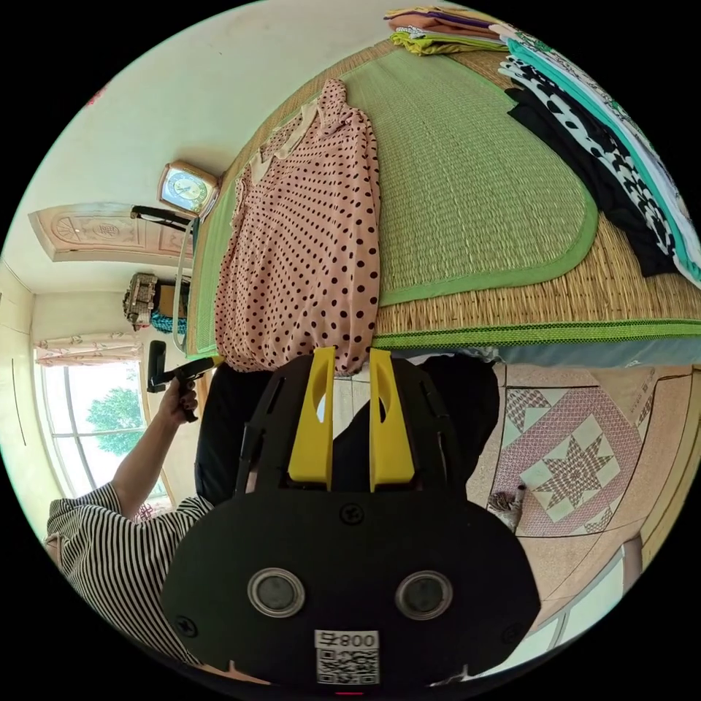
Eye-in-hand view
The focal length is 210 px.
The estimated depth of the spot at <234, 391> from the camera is 43.4 cm.
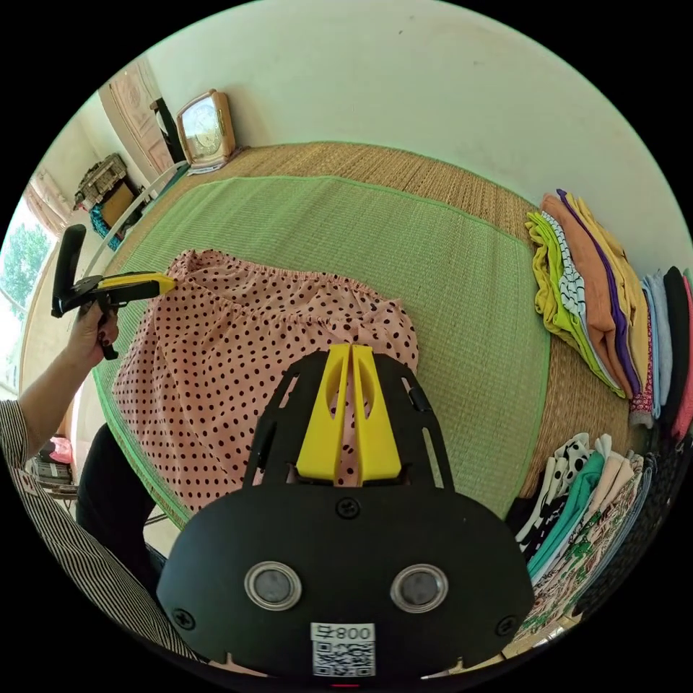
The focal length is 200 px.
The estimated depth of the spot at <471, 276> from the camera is 27.0 cm.
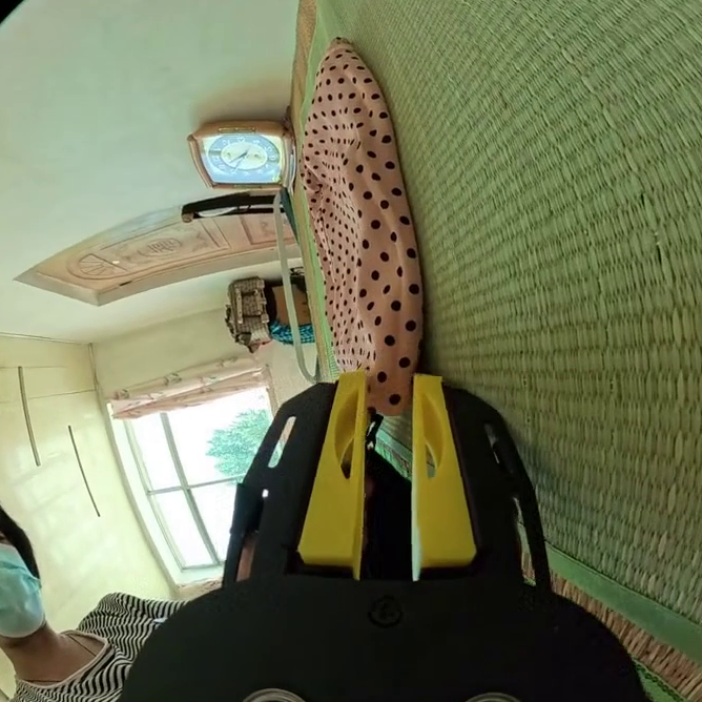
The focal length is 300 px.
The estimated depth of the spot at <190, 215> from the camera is 125.1 cm.
